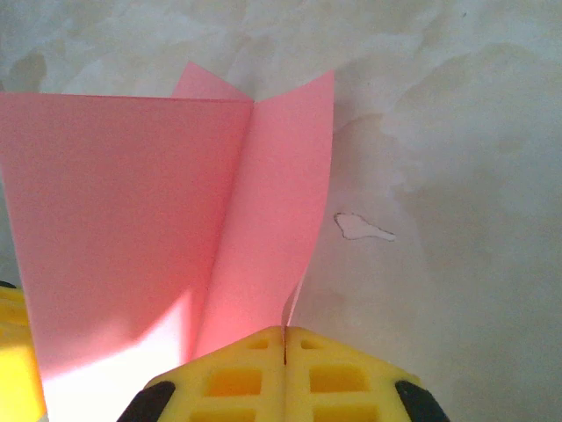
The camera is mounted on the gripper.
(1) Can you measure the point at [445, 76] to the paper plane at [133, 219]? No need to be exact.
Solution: 9cm
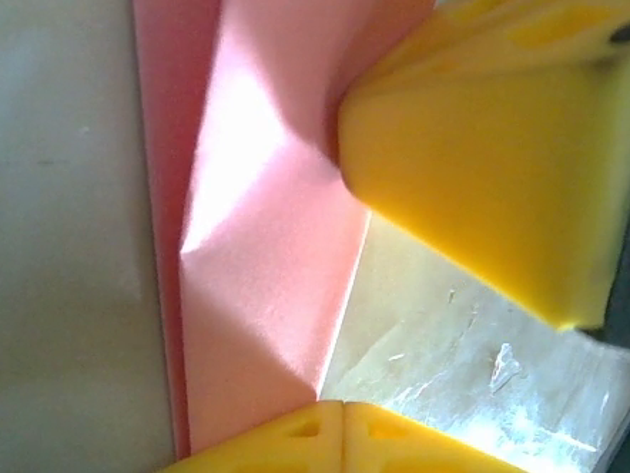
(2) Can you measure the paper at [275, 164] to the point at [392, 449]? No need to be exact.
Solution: 4cm
